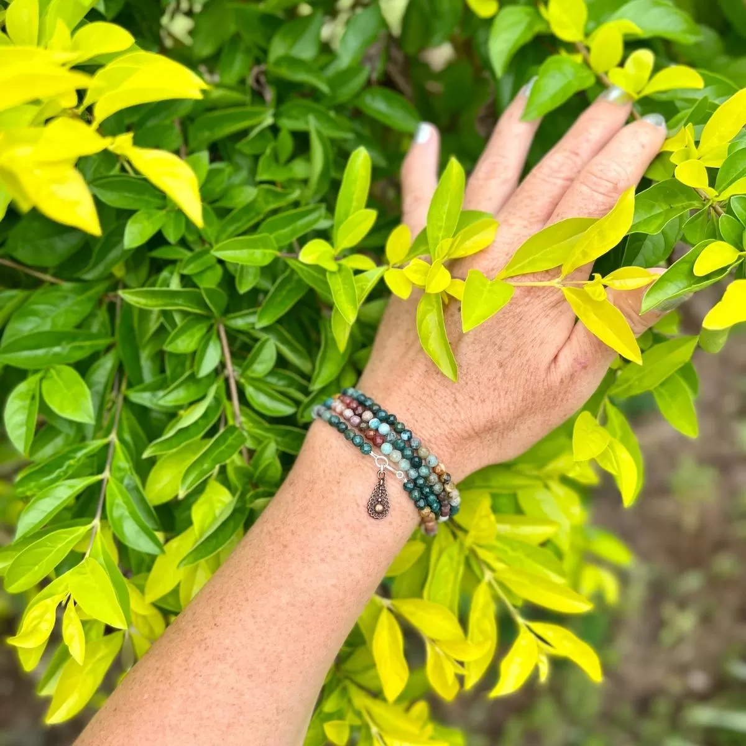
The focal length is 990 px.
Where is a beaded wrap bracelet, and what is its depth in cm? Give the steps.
Position in the image: (398, 452)
Endpoints: (336, 396), (449, 516)
Span in pixels = sqrt((449 - 336)**2 + (516 - 396)**2) = 165 px
Physical span ~ 6.3 cm
Depth = focal length * physical span / span in pixels = 990 * 6.3 / 165 = 37.8 cm
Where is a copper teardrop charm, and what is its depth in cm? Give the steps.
Position in the image: (379, 499)
Endpoints: (377, 519), (382, 469)
Span in pixels = sqrt((382 - 377)**2 + (519 - 469)**2) = 50 px
Physical span ~ 1.9 cm
Depth = focal length * physical span / span in pixels = 990 * 1.9 / 50 = 37.6 cm
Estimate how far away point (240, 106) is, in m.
0.41
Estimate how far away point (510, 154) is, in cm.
42.0
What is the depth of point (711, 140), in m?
0.34
